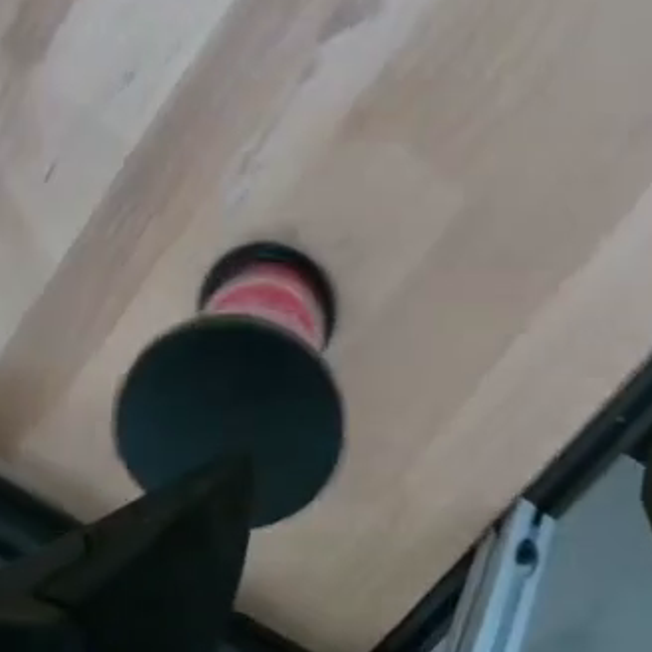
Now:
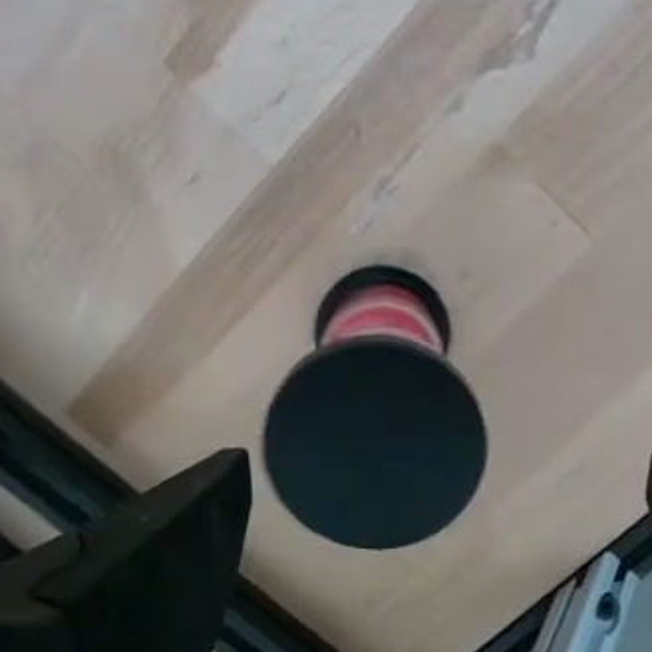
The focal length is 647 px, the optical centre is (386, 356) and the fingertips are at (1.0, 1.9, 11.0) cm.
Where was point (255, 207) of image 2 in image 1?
[122, 192]
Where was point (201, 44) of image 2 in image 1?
[38, 20]
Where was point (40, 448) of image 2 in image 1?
out of view
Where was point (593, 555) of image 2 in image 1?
[509, 503]
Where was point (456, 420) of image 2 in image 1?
[302, 393]
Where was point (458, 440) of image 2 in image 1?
[308, 412]
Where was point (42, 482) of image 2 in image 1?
out of view
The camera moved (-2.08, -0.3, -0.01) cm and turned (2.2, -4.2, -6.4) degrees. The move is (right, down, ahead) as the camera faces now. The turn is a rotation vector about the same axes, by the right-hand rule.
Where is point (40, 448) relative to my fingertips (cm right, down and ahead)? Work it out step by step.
In image 1: out of view, so can't triangulate
Depth by eye ≈ 22.4 cm
Right of the camera = (x − centre x) × depth ÷ focal length = (40 − 386) × 22.4 ÷ 647 = -12.0 cm
Down from the camera = (y − centre y) × depth ÷ focal length = (448 − 356) × 22.4 ÷ 647 = 3.2 cm
Offset = (right, down, depth) − fingertips = (-12.0, 3.2, 22.4) − (1.0, 1.9, 11.0) = (-13.0, 1.3, 11.4) cm
If I closed now, would that point be between the fingertips? no
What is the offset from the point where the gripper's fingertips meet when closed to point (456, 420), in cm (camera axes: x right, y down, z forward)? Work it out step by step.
In image 1: (302, 393)
Lens distortion: small
With the camera's turn undone = (302, 393) rotated by (-2.2, 4.2, 6.4) degrees = (345, 411)
Parallax in x = 345 − 456 = -111 px
Pixels from centre = 345 − 386 = -41 px
Depth = (focal length × move right − pixels from centre × move ahead) ÷ parallax = (647 × (-2.08) − (-41) × (-0.01)) ÷ (-111) = (-1345.76 − 0.41) ÷ (-111) = -1346.17 ÷ (-111) = 12.1 cm
Right of the camera = (x − centre x) × depth ÷ focal length = (456 − 386) × 12.1 ÷ 647 = 1.3 cm
Down from the camera = (y − centre y) × depth ÷ focal length = (420 − 356) × 12.1 ÷ 647 = 1.2 cm
Offset = (right, down, depth) − fingertips = (1.3, 1.2, 12.1) − (1.0, 1.9, 11.0) = (0.3, -0.7, 1.1) cm
If I closed now, would that point be between the fingertips? maybe
